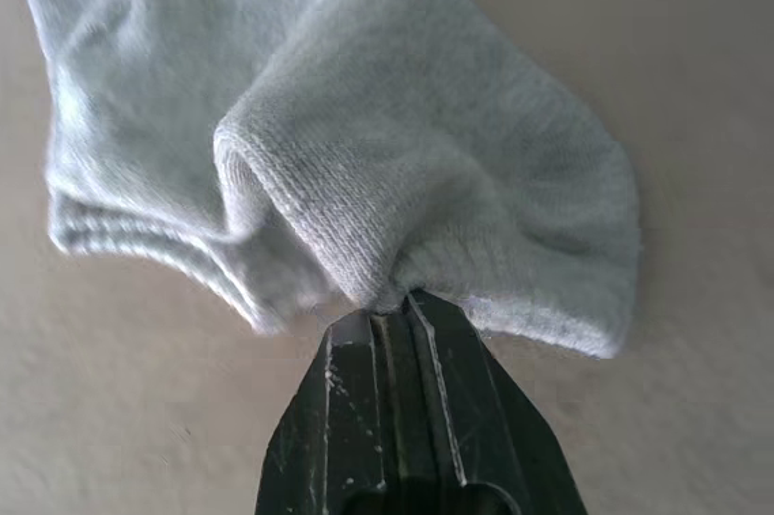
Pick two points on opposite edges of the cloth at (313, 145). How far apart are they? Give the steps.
Real size ~ 13.8 cm
Edge pixels: (51, 127), (631, 169)
Apparent size = sqrt((631 - 51)**2 + (169 - 127)**2) = 582 px
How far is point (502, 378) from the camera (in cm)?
6.8
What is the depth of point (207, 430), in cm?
11.7
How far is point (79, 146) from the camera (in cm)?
12.2
